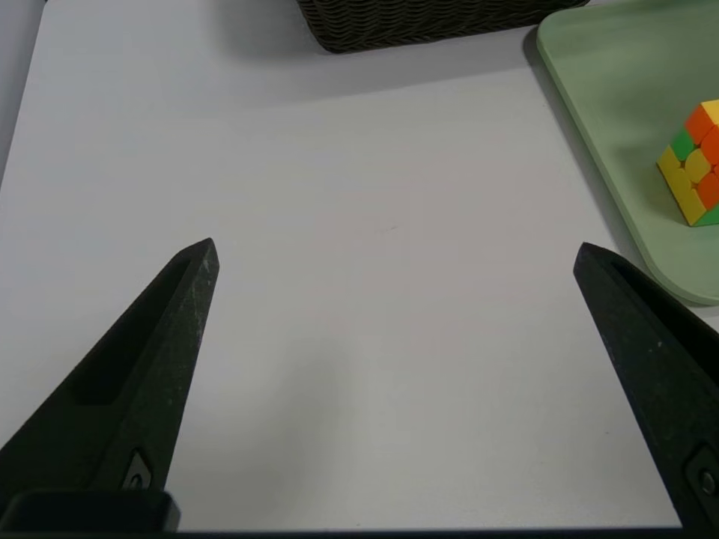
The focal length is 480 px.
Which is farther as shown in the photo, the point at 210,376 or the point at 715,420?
the point at 210,376

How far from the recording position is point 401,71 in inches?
15.38

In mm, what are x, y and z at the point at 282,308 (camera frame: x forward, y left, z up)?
(299, 47, -24)

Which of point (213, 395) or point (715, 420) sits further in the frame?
point (213, 395)

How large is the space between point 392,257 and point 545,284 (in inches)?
3.76

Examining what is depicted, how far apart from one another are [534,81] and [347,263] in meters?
0.21

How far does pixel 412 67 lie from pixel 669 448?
0.36 metres

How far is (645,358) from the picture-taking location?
3.67 inches

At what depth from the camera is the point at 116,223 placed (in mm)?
338

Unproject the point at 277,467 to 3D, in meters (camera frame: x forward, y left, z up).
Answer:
(0.256, 0.044, -0.105)

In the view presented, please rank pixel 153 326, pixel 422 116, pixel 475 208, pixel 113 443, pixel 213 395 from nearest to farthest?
pixel 113 443
pixel 153 326
pixel 213 395
pixel 475 208
pixel 422 116

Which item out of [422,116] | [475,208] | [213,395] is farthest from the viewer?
[422,116]

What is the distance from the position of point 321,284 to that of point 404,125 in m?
0.14

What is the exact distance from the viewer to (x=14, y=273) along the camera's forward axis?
324mm

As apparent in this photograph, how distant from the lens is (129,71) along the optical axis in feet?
1.36

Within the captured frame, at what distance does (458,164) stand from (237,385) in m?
0.21

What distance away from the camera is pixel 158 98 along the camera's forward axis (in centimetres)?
39.5

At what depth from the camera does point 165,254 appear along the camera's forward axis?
322 mm

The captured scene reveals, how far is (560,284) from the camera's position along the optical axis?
294mm

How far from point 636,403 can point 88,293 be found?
318mm

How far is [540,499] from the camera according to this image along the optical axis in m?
0.24

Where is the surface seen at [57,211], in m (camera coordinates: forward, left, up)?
(0.346, 0.217, 0.042)

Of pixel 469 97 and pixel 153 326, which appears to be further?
pixel 469 97
